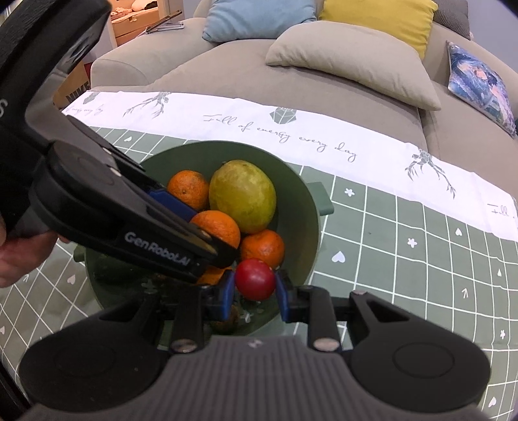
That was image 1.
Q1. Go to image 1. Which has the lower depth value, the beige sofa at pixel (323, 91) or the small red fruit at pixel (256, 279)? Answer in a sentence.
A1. The nearer one is the small red fruit.

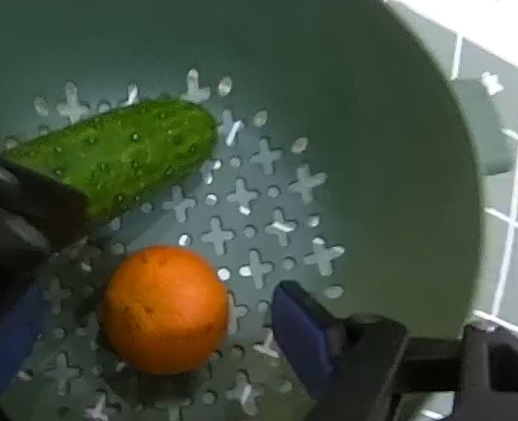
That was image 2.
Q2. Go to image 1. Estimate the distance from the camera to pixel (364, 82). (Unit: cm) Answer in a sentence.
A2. That's 46.1 centimetres.

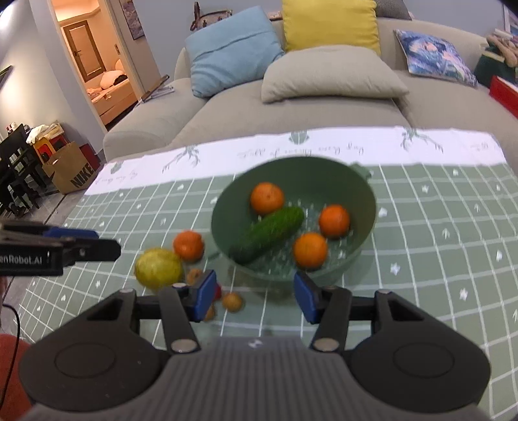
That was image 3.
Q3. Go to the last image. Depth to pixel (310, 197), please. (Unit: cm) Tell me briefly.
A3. Looks like 36.6 centimetres.

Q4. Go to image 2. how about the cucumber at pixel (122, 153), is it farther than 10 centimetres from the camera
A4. Yep.

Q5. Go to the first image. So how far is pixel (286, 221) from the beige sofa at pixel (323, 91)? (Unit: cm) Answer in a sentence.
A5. The distance is about 38.6 centimetres.

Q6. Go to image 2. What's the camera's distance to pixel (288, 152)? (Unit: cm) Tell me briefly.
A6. Depth: 23.3 centimetres.

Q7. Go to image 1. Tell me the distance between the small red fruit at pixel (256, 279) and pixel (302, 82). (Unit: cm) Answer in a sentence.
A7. I get 50.2 centimetres.

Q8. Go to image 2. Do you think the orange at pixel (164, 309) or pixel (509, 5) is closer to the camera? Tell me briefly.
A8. The orange at pixel (164, 309), I think.

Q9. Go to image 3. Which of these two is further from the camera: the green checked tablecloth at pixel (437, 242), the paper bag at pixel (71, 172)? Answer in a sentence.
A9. The paper bag lies farther out.

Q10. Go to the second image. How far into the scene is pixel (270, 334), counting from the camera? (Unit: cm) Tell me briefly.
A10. Depth: 21.1 centimetres.

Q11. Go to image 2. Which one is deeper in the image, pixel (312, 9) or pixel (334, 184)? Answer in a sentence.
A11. I'd go with pixel (334, 184).

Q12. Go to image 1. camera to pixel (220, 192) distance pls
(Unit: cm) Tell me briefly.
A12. 20.7 centimetres or so.

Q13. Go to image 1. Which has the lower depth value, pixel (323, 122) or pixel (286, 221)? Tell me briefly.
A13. Should be pixel (286, 221).

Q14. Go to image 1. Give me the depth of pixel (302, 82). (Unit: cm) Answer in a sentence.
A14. That's 48.5 centimetres.

